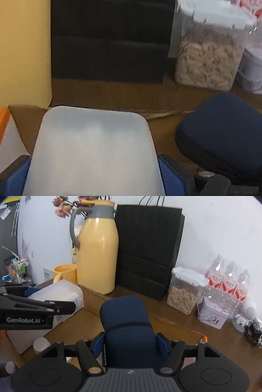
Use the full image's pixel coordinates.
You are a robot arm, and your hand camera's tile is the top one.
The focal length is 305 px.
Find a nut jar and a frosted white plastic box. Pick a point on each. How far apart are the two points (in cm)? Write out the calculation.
Nut jar: at (211, 46), depth ~ 42.5 cm
Frosted white plastic box: at (93, 160), depth ~ 13.1 cm
Offset across the image ~ 19.5 cm
Depth offset = 42.5 - 13.1 = 29.4 cm
Distance = sqrt(offset across the image**2 + depth offset**2) = sqrt(19.5**2 + 29.4**2) = 35.3 cm
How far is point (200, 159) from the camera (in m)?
0.189
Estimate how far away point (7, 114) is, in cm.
25.2
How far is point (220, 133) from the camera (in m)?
0.189
